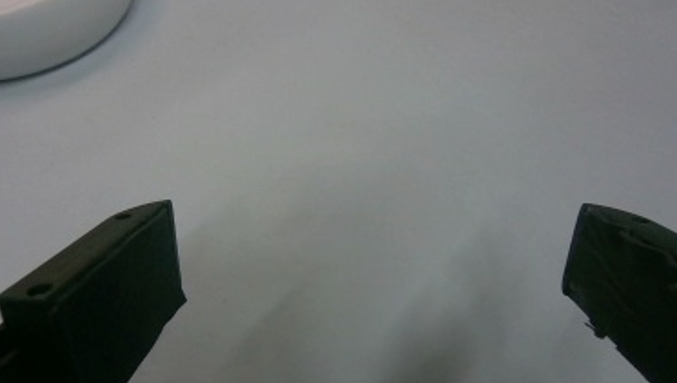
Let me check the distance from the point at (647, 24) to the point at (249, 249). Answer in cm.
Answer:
23.4 centimeters.
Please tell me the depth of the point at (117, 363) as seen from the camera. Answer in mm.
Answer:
67 millimeters.
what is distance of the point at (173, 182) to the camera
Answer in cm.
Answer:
14.8 centimeters.
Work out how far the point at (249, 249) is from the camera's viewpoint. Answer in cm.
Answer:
13.5 centimeters.
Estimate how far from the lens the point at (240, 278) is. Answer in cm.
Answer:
13.0 centimeters.
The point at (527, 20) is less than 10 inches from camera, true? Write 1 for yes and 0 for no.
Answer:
1
